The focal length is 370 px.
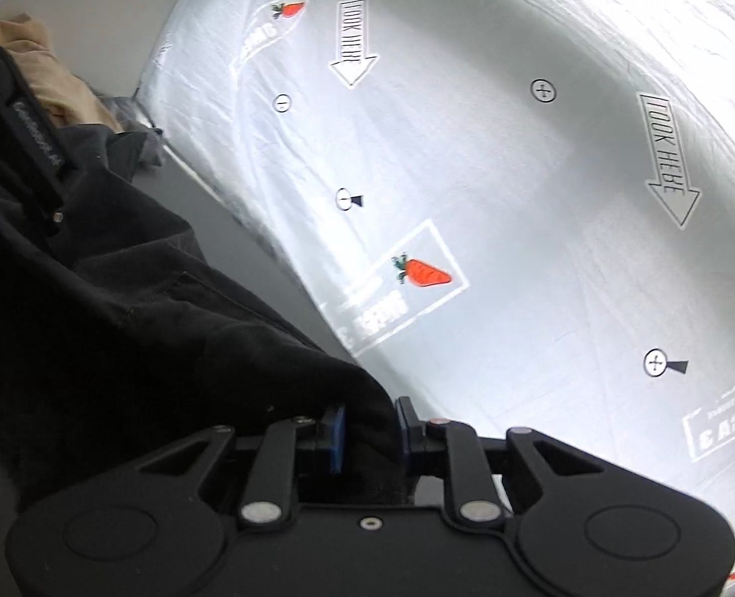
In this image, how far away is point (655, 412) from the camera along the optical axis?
0.306m

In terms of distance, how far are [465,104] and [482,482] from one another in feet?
1.300

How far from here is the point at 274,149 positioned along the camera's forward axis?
0.506 metres

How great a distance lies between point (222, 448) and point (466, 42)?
1.483 feet

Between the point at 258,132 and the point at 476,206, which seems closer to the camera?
the point at 476,206

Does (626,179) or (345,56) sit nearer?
(626,179)

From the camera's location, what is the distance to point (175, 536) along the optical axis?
45 mm

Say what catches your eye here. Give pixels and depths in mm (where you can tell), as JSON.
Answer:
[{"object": "black garment", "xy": [115, 341]}, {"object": "silver-white sheet", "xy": [516, 190], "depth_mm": 351}]

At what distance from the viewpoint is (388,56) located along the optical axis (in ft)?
1.283

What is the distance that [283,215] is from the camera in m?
0.519

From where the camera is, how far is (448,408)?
443mm

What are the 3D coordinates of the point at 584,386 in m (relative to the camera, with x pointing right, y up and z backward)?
(0.230, -0.091, -0.343)

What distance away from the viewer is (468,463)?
0.073 m

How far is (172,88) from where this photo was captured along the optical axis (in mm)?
569

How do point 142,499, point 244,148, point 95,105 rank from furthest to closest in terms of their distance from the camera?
point 244,148 → point 95,105 → point 142,499

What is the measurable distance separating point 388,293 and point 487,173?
18.0 centimetres

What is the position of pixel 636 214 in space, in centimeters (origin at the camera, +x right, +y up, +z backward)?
(26.9, 8.8, -30.0)

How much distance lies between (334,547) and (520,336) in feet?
1.188
